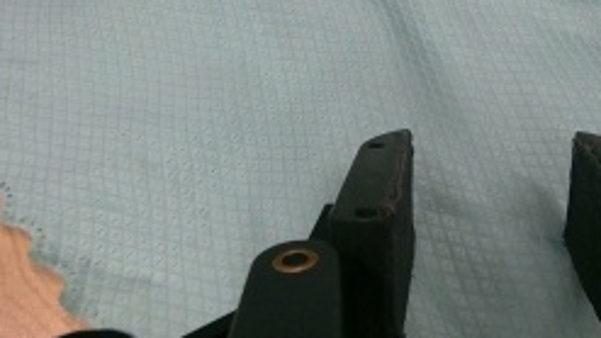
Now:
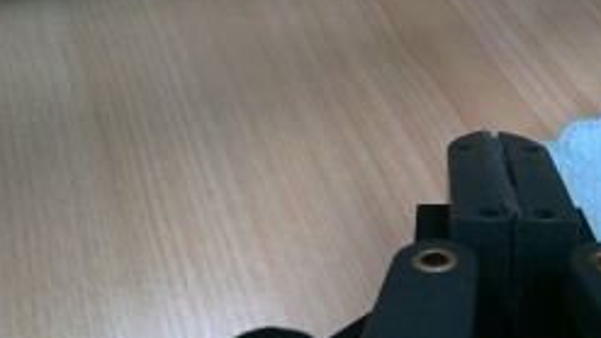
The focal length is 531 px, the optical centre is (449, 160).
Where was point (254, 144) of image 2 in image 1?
out of view
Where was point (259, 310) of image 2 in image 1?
out of view
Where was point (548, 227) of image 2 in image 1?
on the gripper
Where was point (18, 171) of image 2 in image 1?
out of view
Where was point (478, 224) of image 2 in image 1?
on the gripper
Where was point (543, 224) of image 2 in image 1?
on the gripper
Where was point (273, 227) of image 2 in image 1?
out of view
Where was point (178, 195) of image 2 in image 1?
out of view
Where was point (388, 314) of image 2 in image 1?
on the gripper
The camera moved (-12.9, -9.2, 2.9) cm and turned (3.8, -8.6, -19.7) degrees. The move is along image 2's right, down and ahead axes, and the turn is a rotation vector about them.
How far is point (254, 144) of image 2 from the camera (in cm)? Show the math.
Same point in image 1: out of view, so can't triangulate
Depth by eye ~ 14.2 cm
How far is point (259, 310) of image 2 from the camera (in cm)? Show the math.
Same point in image 1: out of view, so can't triangulate
Depth by eye ~ 11.9 cm
